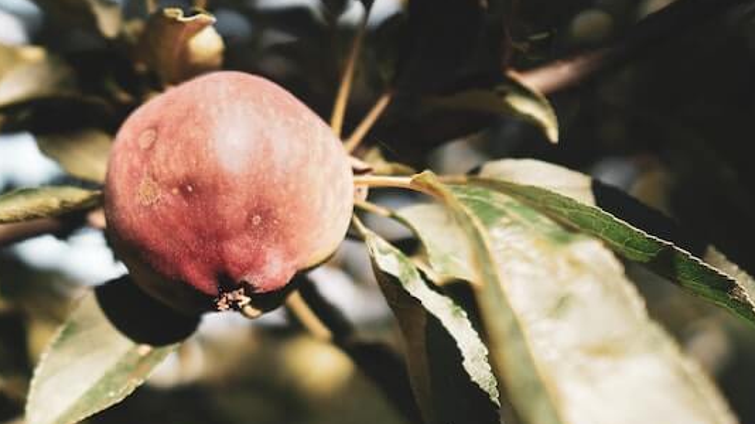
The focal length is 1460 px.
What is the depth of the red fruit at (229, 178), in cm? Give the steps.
Edges: (102, 192), (356, 192)
Physical size ≈ 5.2 cm
Apparent size = 356 - 102 = 254 px
Depth = focal length * physical size / apparent size = 1460 * 5.2 / 254 = 29.9 cm
